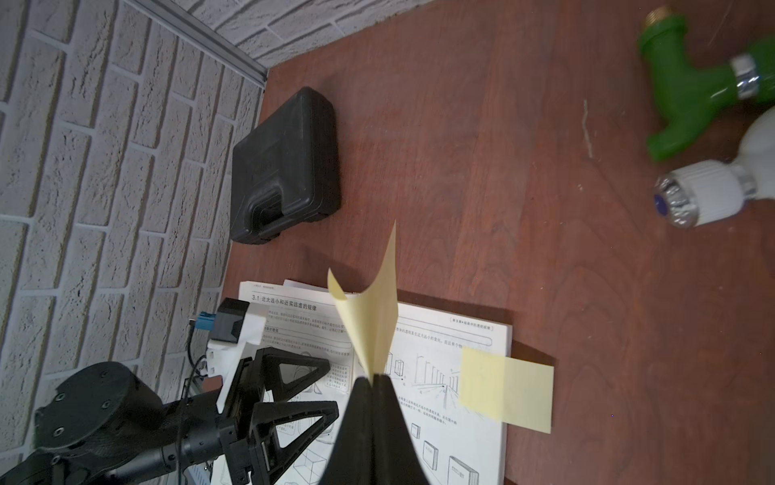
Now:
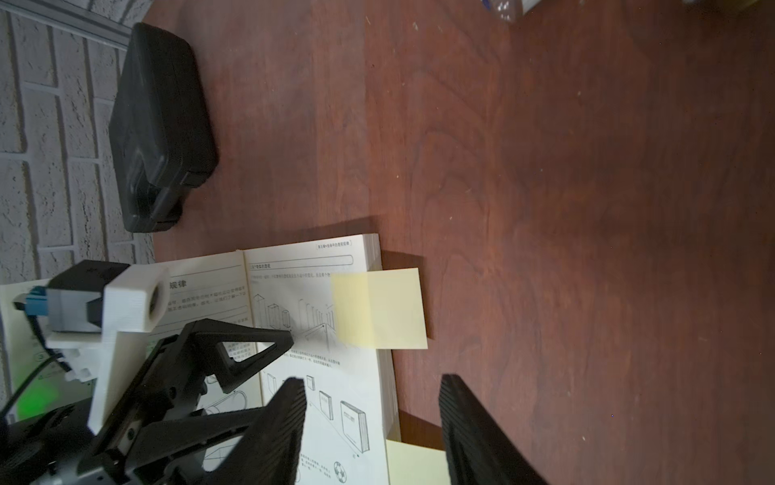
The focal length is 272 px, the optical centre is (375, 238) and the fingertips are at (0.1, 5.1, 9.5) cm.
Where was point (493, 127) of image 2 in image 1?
[641, 284]
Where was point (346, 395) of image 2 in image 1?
[457, 452]
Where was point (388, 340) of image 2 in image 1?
[515, 417]
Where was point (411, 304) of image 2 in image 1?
[543, 394]
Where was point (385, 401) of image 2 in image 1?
[500, 468]
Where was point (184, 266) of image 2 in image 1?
[317, 295]
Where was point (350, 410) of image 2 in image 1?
[460, 467]
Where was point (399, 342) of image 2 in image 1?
[525, 422]
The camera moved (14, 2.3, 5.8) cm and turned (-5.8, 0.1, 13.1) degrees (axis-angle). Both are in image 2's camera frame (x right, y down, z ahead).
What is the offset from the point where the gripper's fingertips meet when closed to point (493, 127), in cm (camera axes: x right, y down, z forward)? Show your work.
Match in image 1: (641, 284)
Lens distortion: small
With the camera's turn undone = (641, 284) rotated by (5.8, -0.1, -13.1) degrees = (640, 195)
Shift in x = 640 − 493 = 147 px
Pixels from centre = 640 − 375 = 265 px
Depth = (focal length × move right − pixels from centre × move ahead) / shift = (272 × 14 − 265 × 5.8) / 147 = (3808 − 1537) / 147 = 2271 / 147 = 15.4 cm
Right of the camera ≈ 6.7 cm
Down from the camera ≈ -5.8 cm
From the fingertips = (right, down, depth) − fingertips = (6.7, -5.8, 15.4) − (0.1, 5.1, 9.5) = (6.6, -10.9, 5.9) cm
Is that point where the fingertips would close? no
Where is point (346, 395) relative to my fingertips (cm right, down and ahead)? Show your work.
Match in image 1: (457, 452)
Lens distortion: small
With the camera's turn undone = (457, 452) rotated by (5.8, -0.1, -13.1) degrees = (491, 389)
Shift in x = 491 − 346 = 145 px
Pixels from centre = 491 − 375 = 116 px
Depth = (focal length × move right − pixels from centre × move ahead) / shift = (272 × 14 − 116 × 5.8) / 145 = (3808 − 672.8) / 145 = 3135.2 / 145 = 21.6 cm
Right of the camera ≈ -2.3 cm
Down from the camera ≈ 11.6 cm
From the fingertips = (right, down, depth) − fingertips = (-2.3, 11.6, 21.6) − (0.1, 5.1, 9.5) = (-2.4, 6.5, 12.1) cm
Is that point where the fingertips would close? no
